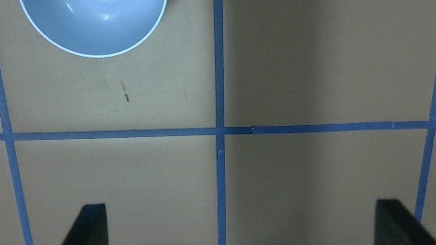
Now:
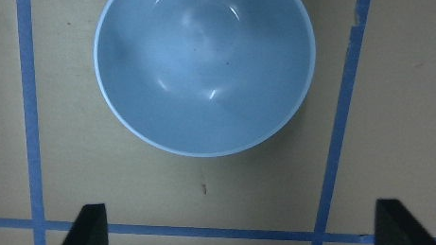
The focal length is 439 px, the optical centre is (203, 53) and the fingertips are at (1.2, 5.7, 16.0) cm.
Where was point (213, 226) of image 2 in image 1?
[139, 127]
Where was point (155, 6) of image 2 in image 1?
out of view
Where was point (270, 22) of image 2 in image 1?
out of view
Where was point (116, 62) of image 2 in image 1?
out of view
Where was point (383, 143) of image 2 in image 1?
[254, 50]
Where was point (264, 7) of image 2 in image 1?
out of view
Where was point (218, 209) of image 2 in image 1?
[139, 113]
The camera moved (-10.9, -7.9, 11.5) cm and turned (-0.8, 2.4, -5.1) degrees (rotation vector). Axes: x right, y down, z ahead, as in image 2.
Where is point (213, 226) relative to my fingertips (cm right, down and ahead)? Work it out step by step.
Same point in image 1: (139, 127)
Lens distortion: small
Without the rotation = (139, 127) rotated by (0.8, -2.4, 5.1) degrees = (114, 114)
Disparity in y = 114 − 226 = -112 px
Pixels from centre = 114 − 53 = 61 px
Depth = (focal length × move down − pixels from centre × move ahead) / disparity = (439 × (-7.9) − 61 × 11.5) / (-112) = (-3468.1 − 701.5) / (-112) = -4169.6 / (-112) = 37.2 cm
Right of the camera = (x − centre x) × depth / focal length = (213 − 203) × 37.2 / 439 = 0.8 cm
Down from the camera = (y − centre y) × depth / focal length = (226 − 53) × 37.2 / 439 = 14.7 cm
Offset = (right, down, depth) − fingertips = (0.8, 14.7, 37.2) − (1.2, 5.7, 16.0) = (-0.4, 9.0, 21.2) cm
Between the fingers? no
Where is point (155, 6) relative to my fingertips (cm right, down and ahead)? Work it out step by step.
Same point in image 1: out of view, so can't triangulate
Estimated depth ≈ 29.2 cm
Right of the camera = (x − centre x) × depth / focal length = (155 − 203) × 29.2 / 439 = -3.2 cm
Down from the camera = (y − centre y) × depth / focal length = (6 − 53) × 29.2 / 439 = -3.1 cm
Offset = (right, down, depth) − fingertips = (-3.2, -3.1, 29.2) − (1.2, 5.7, 16.0) = (-4.4, -8.8, 13.2) cm
Between the fingers? no
